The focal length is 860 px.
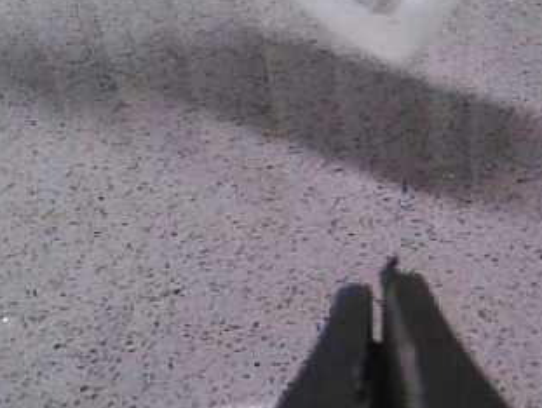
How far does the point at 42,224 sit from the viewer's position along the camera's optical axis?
1.279ft

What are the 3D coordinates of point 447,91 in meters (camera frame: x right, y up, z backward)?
(0.091, 0.058, -0.435)

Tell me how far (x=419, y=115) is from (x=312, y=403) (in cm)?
34.9

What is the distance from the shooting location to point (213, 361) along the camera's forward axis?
32.0 cm

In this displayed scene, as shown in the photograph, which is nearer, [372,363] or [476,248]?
[372,363]

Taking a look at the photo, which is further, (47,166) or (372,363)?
(47,166)

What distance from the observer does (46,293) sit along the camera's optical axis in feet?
1.170

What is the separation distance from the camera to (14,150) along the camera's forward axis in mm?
435

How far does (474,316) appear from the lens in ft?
1.049

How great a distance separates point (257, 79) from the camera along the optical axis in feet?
1.517

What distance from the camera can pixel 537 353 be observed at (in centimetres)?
30.4

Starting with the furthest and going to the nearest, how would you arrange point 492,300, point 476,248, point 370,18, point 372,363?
point 476,248
point 492,300
point 370,18
point 372,363

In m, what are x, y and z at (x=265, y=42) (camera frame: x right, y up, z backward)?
(-0.004, 0.093, -0.494)

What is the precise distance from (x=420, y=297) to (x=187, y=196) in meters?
0.292

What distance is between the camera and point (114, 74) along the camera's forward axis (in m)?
0.482

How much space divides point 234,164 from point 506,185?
126 millimetres

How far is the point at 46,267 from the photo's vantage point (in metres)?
0.368

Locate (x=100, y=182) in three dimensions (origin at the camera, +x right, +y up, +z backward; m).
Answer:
(-0.078, 0.011, -0.408)

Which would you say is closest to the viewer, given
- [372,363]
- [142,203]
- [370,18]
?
[372,363]

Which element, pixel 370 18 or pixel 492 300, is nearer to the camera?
pixel 370 18

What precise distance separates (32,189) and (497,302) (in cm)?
21.6

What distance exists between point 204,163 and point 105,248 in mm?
64

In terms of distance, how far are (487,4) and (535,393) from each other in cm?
28.3
